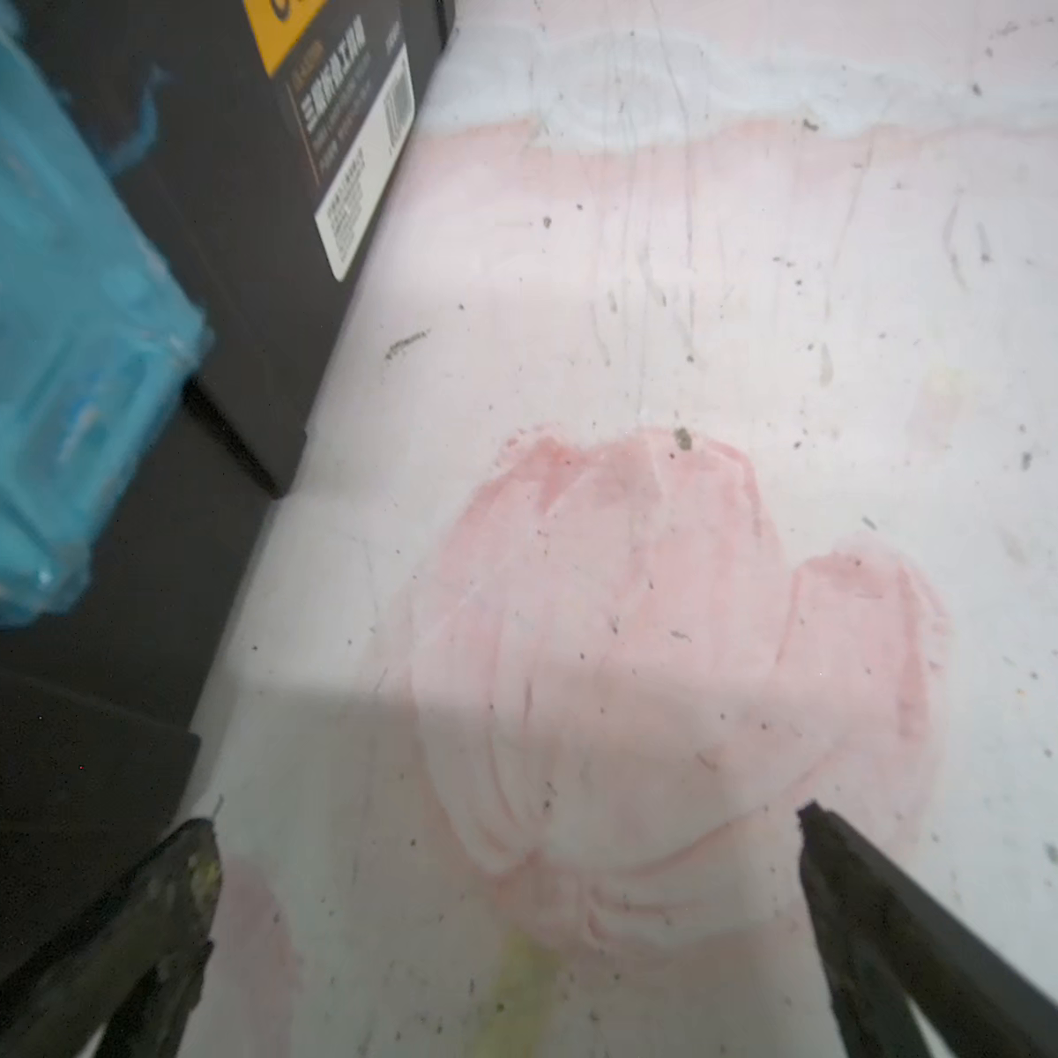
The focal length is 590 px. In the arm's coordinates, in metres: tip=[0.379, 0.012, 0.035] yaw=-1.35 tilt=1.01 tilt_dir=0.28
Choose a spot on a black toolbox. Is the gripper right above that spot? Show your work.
Black toolbox: pixel (243, 229)
Spot straight below the gripper: (521, 856)
Gap right in the picture ≈ -0.047 m
Gap up in the picture ≈ 0.097 m
Picture right, in the arm's axes = (cos(yaw), sin(yaw)) = (cos(-1.35), sin(-1.35)) = (0.219, -0.976)
Picture up, in the arm's axes = (-sin(yaw), cos(yaw)) = (0.976, 0.219)
Move = gap right × picture right + gap up × picture up = -0.047 × (0.219, -0.976) + 0.097 × (0.976, 0.219) = (0.084, 0.067) m
Target = tip + move = (0.379, 0.012) + (0.084, 0.067) = (0.463, 0.079) m
Distance to move = √(0.084² + 0.067²) = 0.107 m
Lined up (within 0.02 m)? 0.107 ≥ 0.02, so no
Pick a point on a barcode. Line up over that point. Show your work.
Barcode: pixel (402, 107)
Spot straight below the gripper: (521, 856)
Gap right in the picture ≈ -0.034 m
Gap up in the picture ≈ 0.196 m
Picture right, in the arm's axes = (cos(yaw), sin(yaw)) = (cos(-1.35), sin(-1.35)) = (0.219, -0.976)
Picture up, in the arm's axes = (-sin(yaw), cos(yaw)) = (0.976, 0.219)
Move = gap right × picture right + gap up × picture up = -0.034 × (0.219, -0.976) + 0.196 × (0.976, 0.219) = (0.184, 0.076) m
Target = tip + move = (0.379, 0.012) + (0.184, 0.076) = (0.563, 0.088) m
Distance to move = √(0.184² + 0.076²) = 0.199 m
Lined up before the move (within 0.02 m)? 0.199 ≥ 0.02, so no
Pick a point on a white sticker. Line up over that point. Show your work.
White sticker: pixel (362, 203)
Spot straight below the gripper: (521, 856)
Gap right in the picture ≈ -0.041 m
Gap up in the picture ≈ 0.154 m
Picture right, in the arm's axes = (cos(yaw), sin(yaw)) = (cos(-1.35), sin(-1.35)) = (0.219, -0.976)
Picture up, in the arm's axes = (-sin(yaw), cos(yaw)) = (0.976, 0.219)
Move = gap right × picture right + gap up × picture up = -0.041 × (0.219, -0.976) + 0.154 × (0.976, 0.219) = (0.141, 0.074) m
Target = tip + move = (0.379, 0.012) + (0.141, 0.074) = (0.520, 0.086) m
Distance to move = √(0.141² + 0.074²) = 0.159 m
Lined up before the move (within 0.02 m)? 0.159 ≥ 0.02, so no
